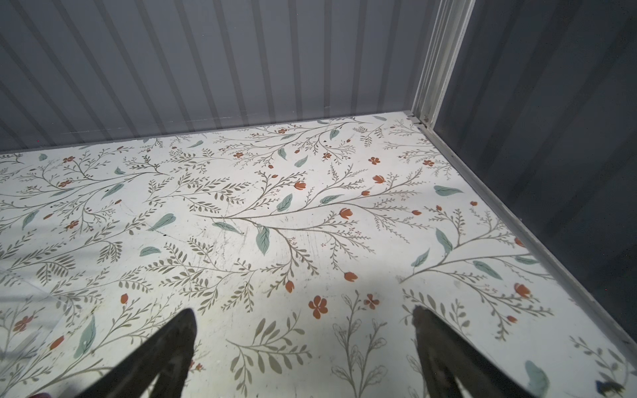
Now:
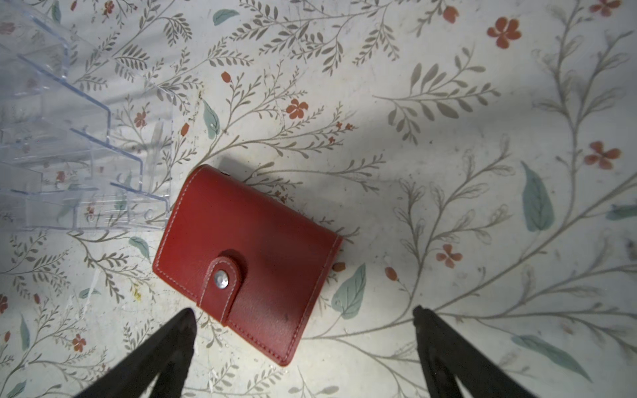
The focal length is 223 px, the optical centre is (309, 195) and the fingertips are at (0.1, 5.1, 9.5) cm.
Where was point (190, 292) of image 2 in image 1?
out of view
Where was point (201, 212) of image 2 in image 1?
out of view
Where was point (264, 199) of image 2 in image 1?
out of view
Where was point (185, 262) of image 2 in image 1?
out of view
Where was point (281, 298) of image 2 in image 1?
out of view
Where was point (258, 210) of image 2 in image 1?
out of view
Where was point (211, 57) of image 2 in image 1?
[122, 279]
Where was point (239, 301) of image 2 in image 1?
out of view
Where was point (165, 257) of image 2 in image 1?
out of view
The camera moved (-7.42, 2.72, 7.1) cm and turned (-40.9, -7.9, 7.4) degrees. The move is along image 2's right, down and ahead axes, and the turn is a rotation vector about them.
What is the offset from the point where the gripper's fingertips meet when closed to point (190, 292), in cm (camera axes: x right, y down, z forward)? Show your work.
In image 1: out of view, so can't triangulate
Depth: about 13.1 cm
Right of the camera: about -6.9 cm
Down from the camera: about 5.3 cm
Offset = (right, down, depth) - fingertips = (-6.9, 5.3, 13.1) - (0.1, 5.1, 9.5) = (-7.0, 0.2, 3.6) cm
Is that point where the fingertips would close? no
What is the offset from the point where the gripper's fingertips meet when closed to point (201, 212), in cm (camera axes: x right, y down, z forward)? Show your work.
In image 1: out of view, so can't triangulate
Depth: about 13.3 cm
Right of the camera = (x - centre x) * depth / focal length = (201 - 309) * 13.3 / 223 = -6.4 cm
Down from the camera = (y - centre y) * depth / focal length = (212 - 195) * 13.3 / 223 = 1.0 cm
Offset = (right, down, depth) - fingertips = (-6.4, 1.0, 13.3) - (0.1, 5.1, 9.5) = (-6.5, -4.1, 3.8) cm
Is that point where the fingertips would close? no
